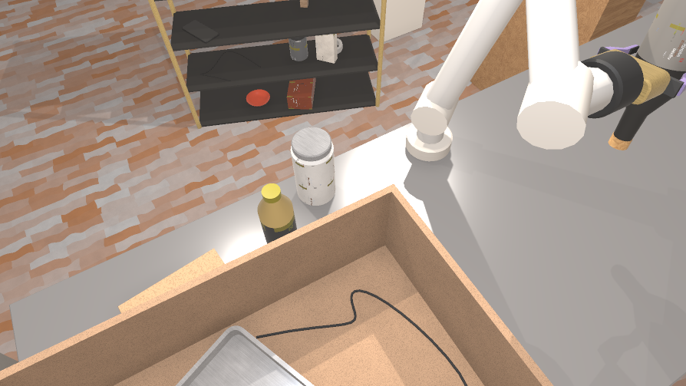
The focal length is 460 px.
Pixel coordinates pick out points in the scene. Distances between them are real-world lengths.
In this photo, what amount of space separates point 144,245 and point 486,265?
2.042 ft

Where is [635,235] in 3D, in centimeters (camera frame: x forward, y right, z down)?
(84.9, 53.9, 7.9)

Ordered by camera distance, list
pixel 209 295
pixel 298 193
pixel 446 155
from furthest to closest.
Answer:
pixel 446 155, pixel 298 193, pixel 209 295

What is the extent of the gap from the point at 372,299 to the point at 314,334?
0.114 m

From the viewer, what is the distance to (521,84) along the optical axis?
109.2cm

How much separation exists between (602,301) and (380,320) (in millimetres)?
377

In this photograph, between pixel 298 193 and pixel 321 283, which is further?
pixel 298 193

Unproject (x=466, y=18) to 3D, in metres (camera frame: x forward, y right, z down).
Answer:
(2.665, 0.717, -1.012)

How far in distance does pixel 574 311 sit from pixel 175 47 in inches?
66.67

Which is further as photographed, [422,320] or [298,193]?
[298,193]

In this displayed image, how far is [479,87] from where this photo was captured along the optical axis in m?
2.300

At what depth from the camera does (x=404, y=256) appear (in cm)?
77.7

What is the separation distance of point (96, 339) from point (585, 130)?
3.264 ft

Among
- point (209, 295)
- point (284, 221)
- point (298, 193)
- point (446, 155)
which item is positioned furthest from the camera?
point (446, 155)

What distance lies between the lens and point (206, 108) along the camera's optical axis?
2.247m

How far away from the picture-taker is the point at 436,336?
0.742 meters

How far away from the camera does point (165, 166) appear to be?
2047 mm

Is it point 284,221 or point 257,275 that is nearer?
point 257,275

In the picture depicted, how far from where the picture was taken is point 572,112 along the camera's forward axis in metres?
0.493

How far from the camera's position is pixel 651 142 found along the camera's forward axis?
3.218ft

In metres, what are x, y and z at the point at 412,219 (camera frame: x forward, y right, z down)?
(0.678, 0.102, 0.039)

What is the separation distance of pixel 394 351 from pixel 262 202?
1.041 ft

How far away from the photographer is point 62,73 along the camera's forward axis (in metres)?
2.430
